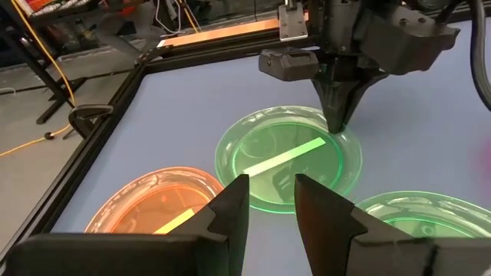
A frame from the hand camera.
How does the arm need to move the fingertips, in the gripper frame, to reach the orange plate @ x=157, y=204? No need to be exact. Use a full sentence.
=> The displacement from the fingertips to the orange plate @ x=157, y=204 in the end-effector frame is 107 mm to the left, 100 mm down and 129 mm forward.
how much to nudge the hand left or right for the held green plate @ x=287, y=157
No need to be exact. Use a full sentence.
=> The left-right offset of the held green plate @ x=287, y=157 with respect to the end effector is 35 mm to the right.
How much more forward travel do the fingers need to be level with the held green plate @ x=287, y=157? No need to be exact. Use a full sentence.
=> Along the gripper's pointing direction, the held green plate @ x=287, y=157 lies ahead of the fingertips by 168 mm.
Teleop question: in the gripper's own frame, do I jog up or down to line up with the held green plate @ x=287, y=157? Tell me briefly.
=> Move the gripper down.
